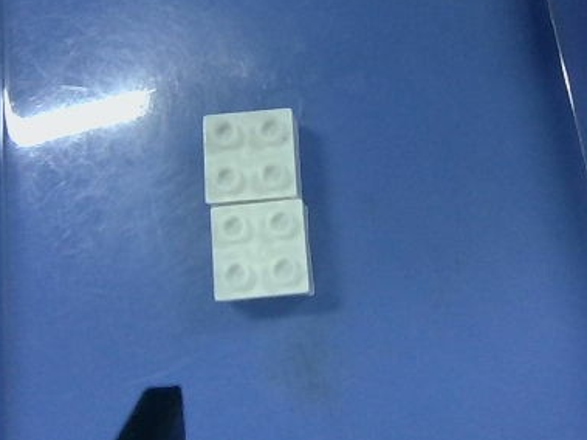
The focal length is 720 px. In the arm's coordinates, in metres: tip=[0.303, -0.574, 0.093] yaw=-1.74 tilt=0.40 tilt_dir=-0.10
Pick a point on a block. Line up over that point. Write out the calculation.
Block: pixel (260, 257)
Spot straight below the gripper: (390, 391)
Offset right in the picture ≈ -0.042 m
Offset up in the picture ≈ 0.044 m
Picture right, in the arm's axes = (cos(yaw), sin(yaw)) = (cos(-1.74), sin(-1.74)) = (-0.168, -0.986)
Picture up, in the arm's axes = (-sin(yaw), cos(yaw)) = (0.986, -0.168)
Move = offset right × picture right + offset up × picture up = -0.042 × (-0.168, -0.986) + 0.044 × (0.986, -0.168) = (0.050, 0.034) m
Goal = tip + move = (0.303, -0.574) + (0.050, 0.034) = (0.353, -0.540) m
Distance to move = √(0.050² + 0.034²) = 0.060 m
Lined up already (within 0.02 m)? 0.060 ≥ 0.02, so no
